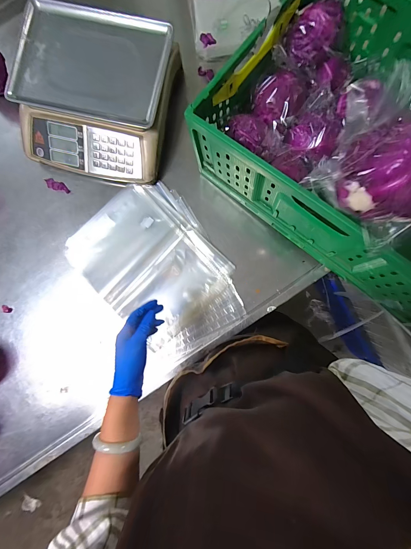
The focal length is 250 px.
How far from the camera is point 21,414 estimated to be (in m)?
0.639

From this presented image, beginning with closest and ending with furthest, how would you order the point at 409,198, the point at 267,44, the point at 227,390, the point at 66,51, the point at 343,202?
1. the point at 409,198
2. the point at 343,202
3. the point at 227,390
4. the point at 267,44
5. the point at 66,51

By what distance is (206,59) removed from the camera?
0.632 m

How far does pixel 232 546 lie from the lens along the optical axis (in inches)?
6.18

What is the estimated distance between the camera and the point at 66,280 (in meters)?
0.647

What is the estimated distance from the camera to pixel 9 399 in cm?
63.9

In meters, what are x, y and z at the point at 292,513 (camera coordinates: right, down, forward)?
(0.055, 0.149, 0.161)

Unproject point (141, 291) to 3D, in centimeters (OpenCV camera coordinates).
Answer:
(-15.7, 4.0, 62.6)

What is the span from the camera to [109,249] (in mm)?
637

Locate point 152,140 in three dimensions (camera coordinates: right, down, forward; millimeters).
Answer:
(-123, -311, 580)

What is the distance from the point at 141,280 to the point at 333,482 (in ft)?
1.748

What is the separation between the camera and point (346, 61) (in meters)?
0.521

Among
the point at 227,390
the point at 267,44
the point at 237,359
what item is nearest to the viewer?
the point at 227,390

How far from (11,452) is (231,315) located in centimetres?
63.5

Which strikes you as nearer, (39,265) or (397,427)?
(397,427)

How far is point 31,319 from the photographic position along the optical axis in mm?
653

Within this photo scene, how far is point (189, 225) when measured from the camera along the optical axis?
24.91 inches

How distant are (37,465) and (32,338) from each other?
287mm

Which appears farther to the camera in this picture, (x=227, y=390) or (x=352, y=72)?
(x=352, y=72)

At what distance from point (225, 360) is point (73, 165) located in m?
0.581

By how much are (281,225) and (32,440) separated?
0.783 m

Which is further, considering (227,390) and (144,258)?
(144,258)

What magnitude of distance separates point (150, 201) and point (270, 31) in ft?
1.351
